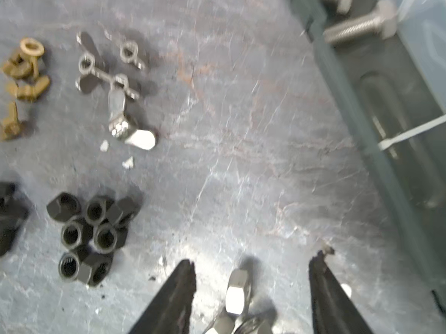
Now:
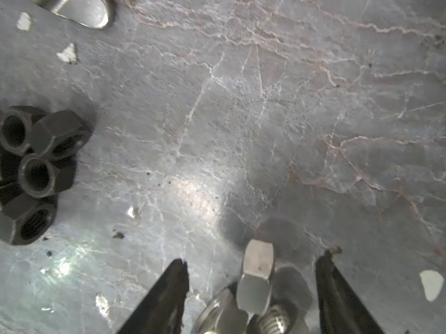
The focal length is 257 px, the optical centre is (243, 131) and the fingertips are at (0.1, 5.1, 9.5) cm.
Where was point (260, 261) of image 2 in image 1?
[239, 280]
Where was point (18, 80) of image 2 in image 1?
[96, 179]
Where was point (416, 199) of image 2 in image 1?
[328, 239]
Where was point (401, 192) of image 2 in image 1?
[319, 235]
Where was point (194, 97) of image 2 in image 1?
[201, 185]
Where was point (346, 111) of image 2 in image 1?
[284, 189]
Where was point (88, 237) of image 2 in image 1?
[131, 282]
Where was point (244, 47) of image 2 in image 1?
[228, 156]
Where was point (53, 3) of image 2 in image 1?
[126, 138]
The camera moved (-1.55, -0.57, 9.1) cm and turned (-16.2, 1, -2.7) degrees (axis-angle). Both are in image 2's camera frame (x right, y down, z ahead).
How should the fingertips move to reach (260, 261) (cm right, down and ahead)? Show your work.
In image 1: (239, 280)
Lens distortion: small, but non-square pixels can throw off triangulation
Estimated depth: about 10.5 cm
Right of the camera: about 0.7 cm
Down from the camera: about 5.0 cm
From the fingertips = (right, down, depth) - fingertips = (0.7, 5.0, 10.5) - (0.1, 5.1, 9.5) = (0.6, -0.1, 1.0) cm
Between the fingers? maybe
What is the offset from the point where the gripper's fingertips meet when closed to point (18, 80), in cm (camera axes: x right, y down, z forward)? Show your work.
In image 1: (96, 179)
Lens distortion: small
With the camera's turn undone = (96, 179) rotated by (16.2, -1, 2.7) degrees = (91, 99)
Shift in x = 91 - 18 = 73 px
Pixels from centre = 91 - 243 = -152 px
Depth = (focal length * move right - pixels from centre * move ahead) / shift = (257 * (-1.55) - (-152) * 9.1) / 73 = (-398.35 - (-1383.2)) / 73 = 984.85 / 73 = 13.5 cm
Right of the camera: about -11.9 cm
Down from the camera: about -2.5 cm
From the fingertips = (right, down, depth) - fingertips = (-11.9, -2.5, 13.5) - (0.1, 5.1, 9.5) = (-12.0, -7.6, 4.0) cm
Between the fingers? no
